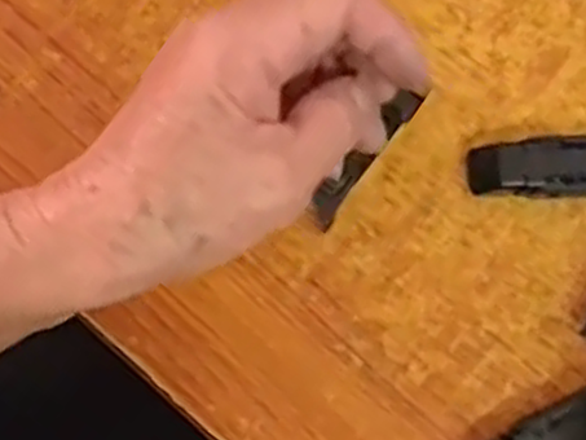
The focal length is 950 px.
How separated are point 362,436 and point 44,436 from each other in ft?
0.68

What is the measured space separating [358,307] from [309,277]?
2.2 centimetres

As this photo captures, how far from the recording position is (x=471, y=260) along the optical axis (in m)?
0.36

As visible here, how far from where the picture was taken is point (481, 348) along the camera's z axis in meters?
0.36

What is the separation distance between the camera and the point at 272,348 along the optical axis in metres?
0.36

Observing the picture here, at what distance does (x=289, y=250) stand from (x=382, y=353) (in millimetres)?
52

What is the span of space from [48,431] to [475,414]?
0.24m

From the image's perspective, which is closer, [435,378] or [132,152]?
[132,152]

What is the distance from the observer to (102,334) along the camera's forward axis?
0.36 metres

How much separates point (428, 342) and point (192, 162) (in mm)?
131

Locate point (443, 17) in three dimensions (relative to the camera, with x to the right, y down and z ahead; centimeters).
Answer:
(6.0, -8.1, 37.8)

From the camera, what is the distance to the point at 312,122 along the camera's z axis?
29.1cm

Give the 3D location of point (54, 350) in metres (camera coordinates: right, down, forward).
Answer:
(-0.122, 0.066, 0.492)

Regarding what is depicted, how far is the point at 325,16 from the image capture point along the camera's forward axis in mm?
280

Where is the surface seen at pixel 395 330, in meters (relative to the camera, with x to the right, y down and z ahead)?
(0.038, 0.041, 0.358)

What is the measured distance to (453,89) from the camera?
1.225 ft

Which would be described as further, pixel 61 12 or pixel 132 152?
pixel 61 12

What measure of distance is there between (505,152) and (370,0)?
3.82 inches

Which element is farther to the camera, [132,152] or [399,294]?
[399,294]

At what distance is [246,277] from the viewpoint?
362 mm

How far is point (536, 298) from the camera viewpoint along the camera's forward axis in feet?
1.18
